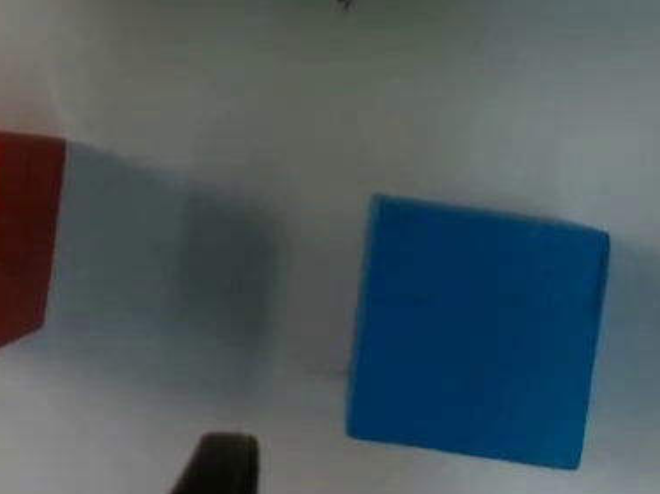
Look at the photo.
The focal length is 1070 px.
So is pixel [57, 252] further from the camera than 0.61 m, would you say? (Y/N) N.
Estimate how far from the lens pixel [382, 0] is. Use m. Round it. 0.27
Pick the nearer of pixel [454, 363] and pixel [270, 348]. pixel [454, 363]
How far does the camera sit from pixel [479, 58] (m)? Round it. 0.27
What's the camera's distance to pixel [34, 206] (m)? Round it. 0.25
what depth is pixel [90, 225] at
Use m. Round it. 0.28
